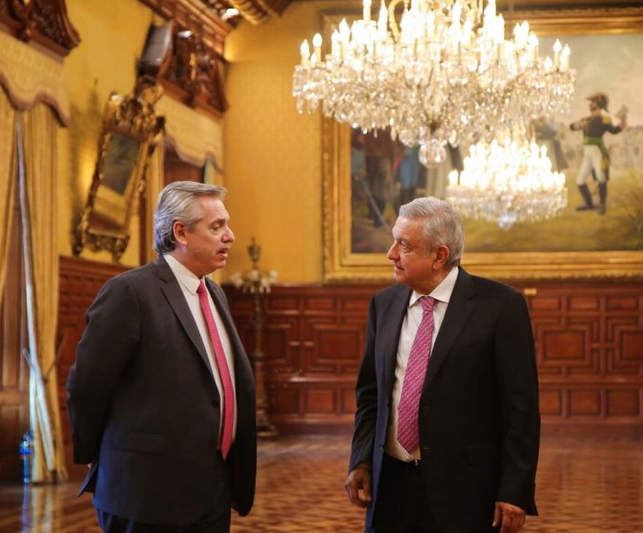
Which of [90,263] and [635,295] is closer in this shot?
[90,263]

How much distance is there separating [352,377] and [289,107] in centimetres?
351

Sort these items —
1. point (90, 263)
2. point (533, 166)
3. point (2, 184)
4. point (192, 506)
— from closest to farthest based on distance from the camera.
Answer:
1. point (192, 506)
2. point (2, 184)
3. point (90, 263)
4. point (533, 166)

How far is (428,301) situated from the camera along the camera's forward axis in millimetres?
3653

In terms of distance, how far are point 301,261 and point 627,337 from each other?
4.14 meters

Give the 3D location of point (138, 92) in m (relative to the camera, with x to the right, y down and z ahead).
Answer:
(-1.79, -1.70, 11.80)

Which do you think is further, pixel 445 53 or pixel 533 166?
pixel 533 166

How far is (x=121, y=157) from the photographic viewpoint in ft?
37.2

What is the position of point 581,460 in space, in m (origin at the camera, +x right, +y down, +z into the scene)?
(2.61, 1.95, 12.13)

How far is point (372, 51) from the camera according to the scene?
9.78m

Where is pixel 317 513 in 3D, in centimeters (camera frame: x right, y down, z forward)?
(-3, 172, 839)

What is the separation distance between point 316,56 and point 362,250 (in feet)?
16.9

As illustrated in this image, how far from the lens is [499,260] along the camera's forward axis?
14.9 metres

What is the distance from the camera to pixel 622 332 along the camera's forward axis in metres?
14.8

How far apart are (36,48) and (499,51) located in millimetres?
3703

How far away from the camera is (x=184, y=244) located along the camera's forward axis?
11.7ft

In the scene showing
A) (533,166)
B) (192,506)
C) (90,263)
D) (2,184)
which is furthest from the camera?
(533,166)

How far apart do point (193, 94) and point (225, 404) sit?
34.3 feet

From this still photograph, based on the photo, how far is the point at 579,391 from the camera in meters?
14.9

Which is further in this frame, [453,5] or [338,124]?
[338,124]

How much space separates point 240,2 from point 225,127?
1.84 m

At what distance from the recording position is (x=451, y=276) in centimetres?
366

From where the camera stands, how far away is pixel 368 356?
3826mm
